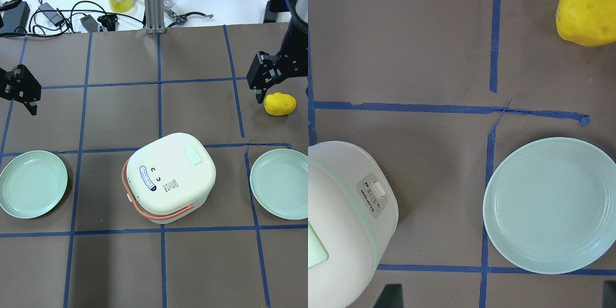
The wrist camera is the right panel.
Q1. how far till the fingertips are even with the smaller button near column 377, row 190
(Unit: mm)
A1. 230

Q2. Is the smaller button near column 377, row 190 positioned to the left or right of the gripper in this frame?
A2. left

